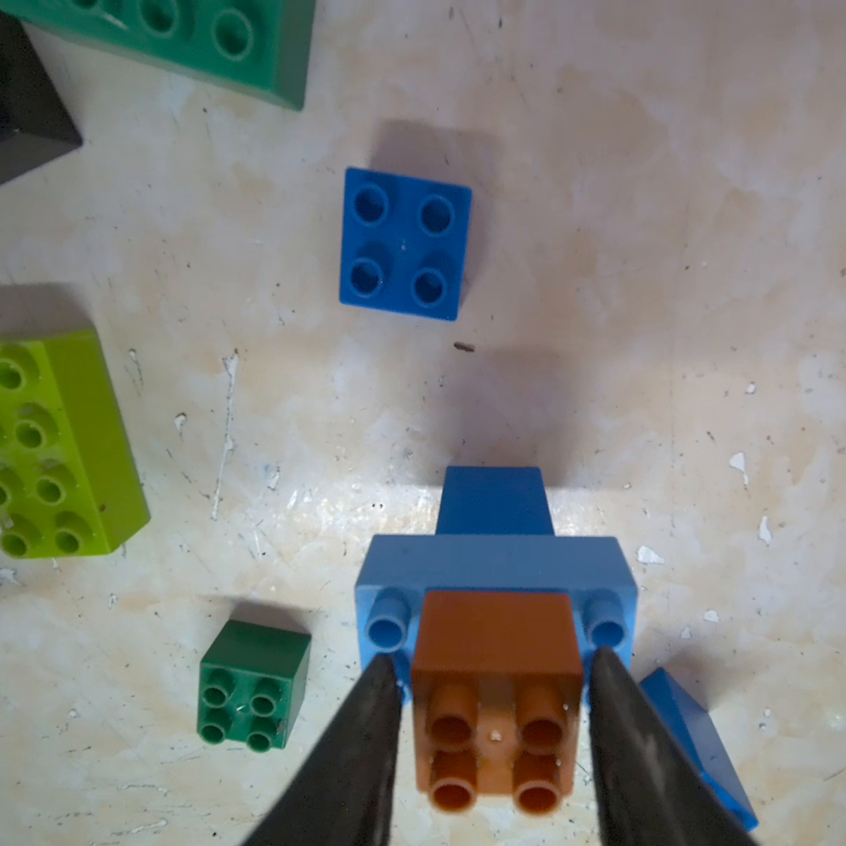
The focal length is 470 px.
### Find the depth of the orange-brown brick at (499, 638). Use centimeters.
9.0 centimeters

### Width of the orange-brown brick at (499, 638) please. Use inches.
1.1 inches

